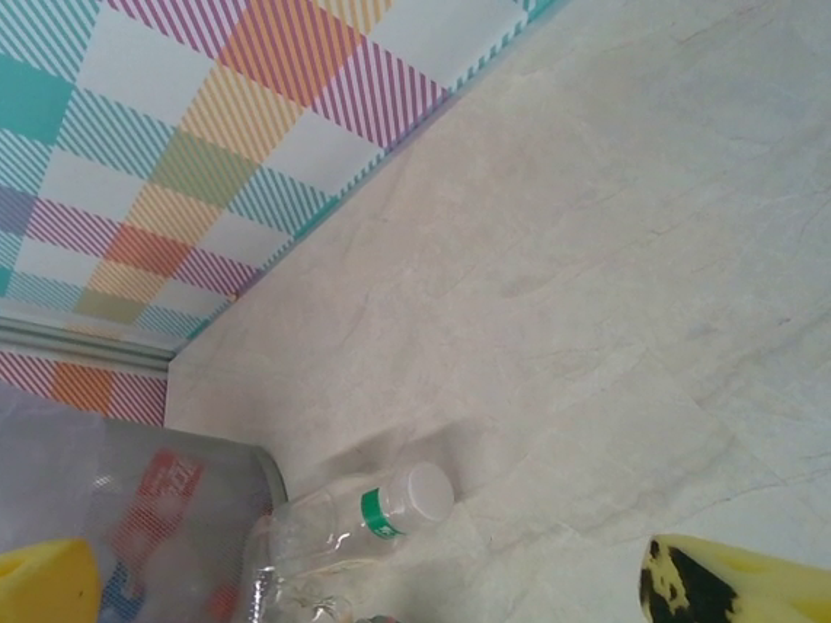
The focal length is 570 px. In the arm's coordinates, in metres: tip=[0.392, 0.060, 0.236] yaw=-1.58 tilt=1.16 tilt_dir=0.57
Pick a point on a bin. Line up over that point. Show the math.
Bin: pixel (13, 469)
Where the gripper would land: (824, 581)
Gap right in the picture ≈ -0.394 m
Gap up in the picture ≈ 0.083 m
Picture right, in the arm's axes = (cos(yaw), sin(yaw)) = (cos(-1.58), sin(-1.58)) = (-0.009, -1.000)
Picture up, in the arm's axes = (-sin(yaw), cos(yaw)) = (1.000, -0.009)
Move = gap right · picture right + gap up · picture up = -0.394 · (-0.009, -1.000) + 0.083 · (1.000, -0.009) = (0.087, 0.393) m
New position = tip + move = (0.392, 0.060) + (0.087, 0.393) = (0.479, 0.453) m
Distance to move = √(0.087² + 0.393²) = 0.403 m
Lined up already (within 0.02 m)? 0.403 ≥ 0.02, so no
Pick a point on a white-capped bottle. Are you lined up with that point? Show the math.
White-capped bottle: pixel (347, 524)
Where the gripper would land: (824, 581)
Gap right in the picture ≈ -0.247 m
Gap up in the picture ≈ 0.044 m
Picture right, in the arm's axes = (cos(yaw), sin(yaw)) = (cos(-1.58), sin(-1.58)) = (-0.009, -1.000)
Picture up, in the arm's axes = (-sin(yaw), cos(yaw)) = (1.000, -0.009)
Move = gap right · picture right + gap up · picture up = -0.247 · (-0.009, -1.000) + 0.044 · (1.000, -0.009) = (0.046, 0.247) m
New position = tip + move = (0.392, 0.060) + (0.046, 0.247) = (0.438, 0.307) m
Distance to move = √(0.046² + 0.247²) = 0.251 m
Lined up (within 0.02 m)? 0.251 ≥ 0.02, so no
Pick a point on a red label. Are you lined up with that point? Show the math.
Red label: pixel (153, 517)
Where the gripper would land: (824, 581)
Gap right in the picture ≈ -0.409 m
Gap up in the picture ≈ 0.060 m
Picture right, in the arm's axes = (cos(yaw), sin(yaw)) = (cos(-1.58), sin(-1.58)) = (-0.009, -1.000)
Picture up, in the arm's axes = (-sin(yaw), cos(yaw)) = (1.000, -0.009)
Move = gap right · picture right + gap up · picture up = -0.409 · (-0.009, -1.000) + 0.060 · (1.000, -0.009) = (0.064, 0.408) m
New position = tip + move = (0.392, 0.060) + (0.064, 0.408) = (0.456, 0.468) m
Distance to move = √(0.064² + 0.408²) = 0.413 m
Lined up (within 0.02 m)? 0.413 ≥ 0.02, so no
